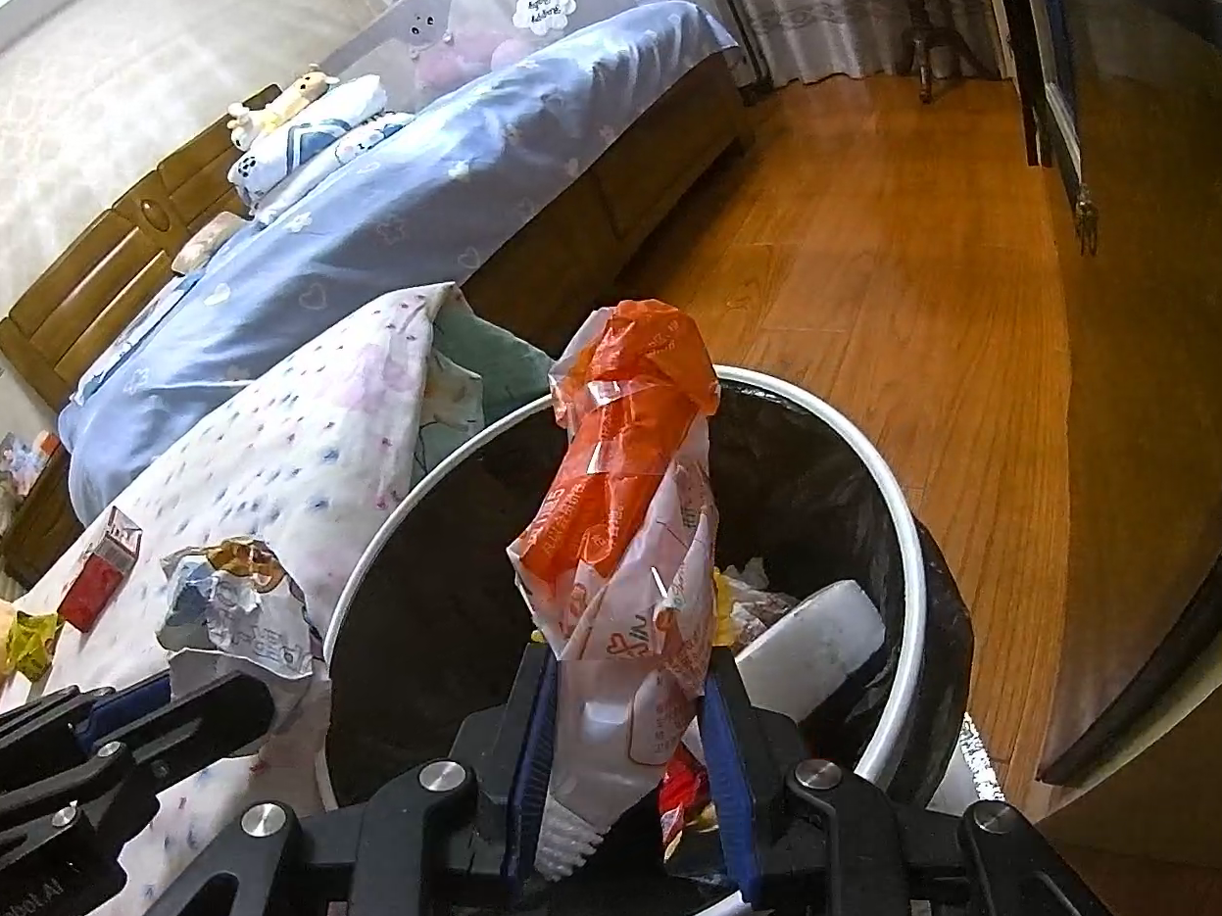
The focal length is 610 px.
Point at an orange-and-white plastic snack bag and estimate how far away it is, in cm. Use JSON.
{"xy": [611, 560], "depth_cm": 11.3}
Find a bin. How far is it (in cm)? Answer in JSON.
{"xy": [426, 636], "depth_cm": 23.7}
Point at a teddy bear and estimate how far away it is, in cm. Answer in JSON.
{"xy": [253, 122], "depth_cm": 134.7}
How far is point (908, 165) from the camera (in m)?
1.164
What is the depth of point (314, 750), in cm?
16.7
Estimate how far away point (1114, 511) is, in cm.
27.2
